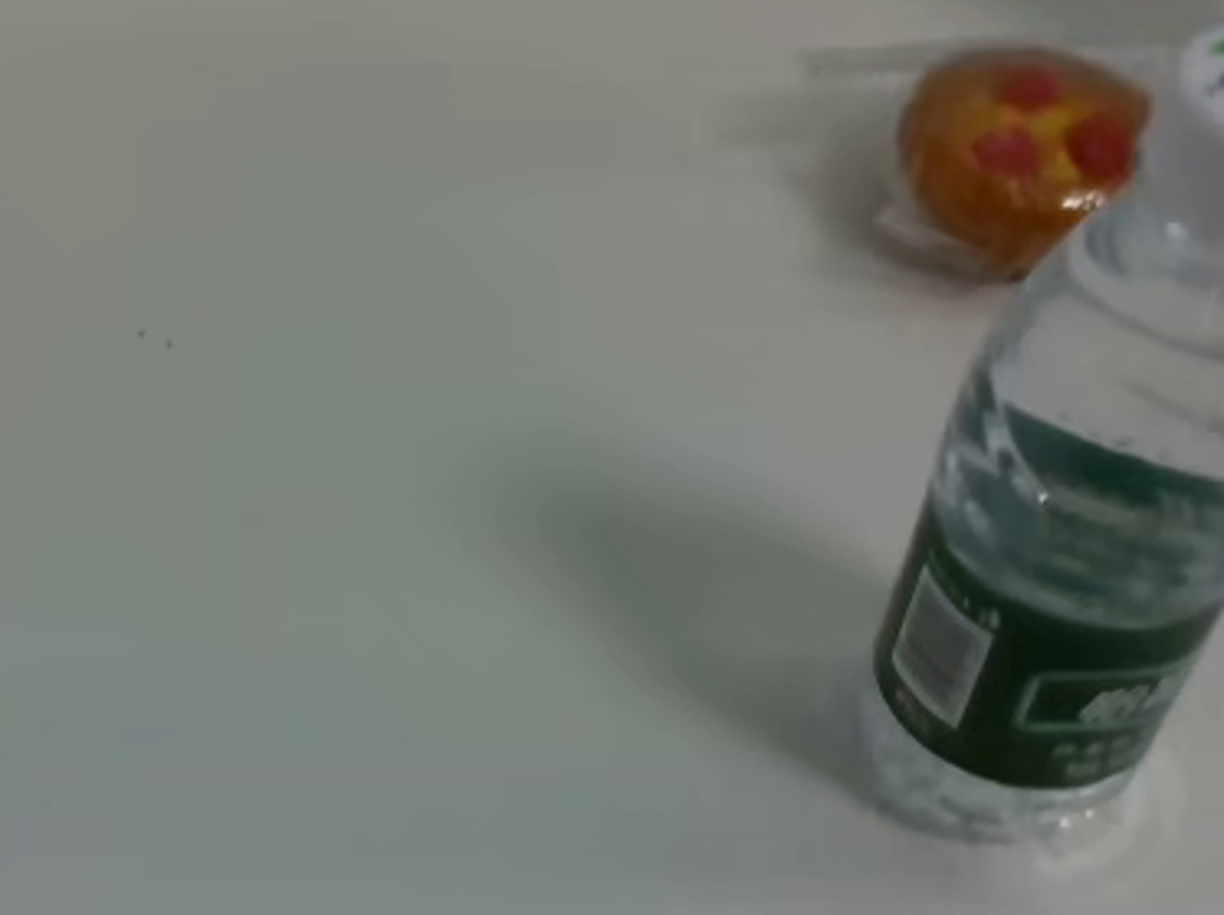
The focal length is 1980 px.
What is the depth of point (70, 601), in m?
0.465
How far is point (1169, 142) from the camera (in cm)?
31.2
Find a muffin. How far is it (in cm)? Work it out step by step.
Position in the image: (1009, 142)
Endpoints: (927, 224), (1089, 62)
Size in the image = √((1089 − 927)² + (224 − 62)²) = 229 px
Physical size ≈ 6.3 cm
Depth = focal length × physical size ÷ size in the image = 1980 × 6.3 ÷ 229 = 54.5 cm
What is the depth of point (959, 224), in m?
0.509
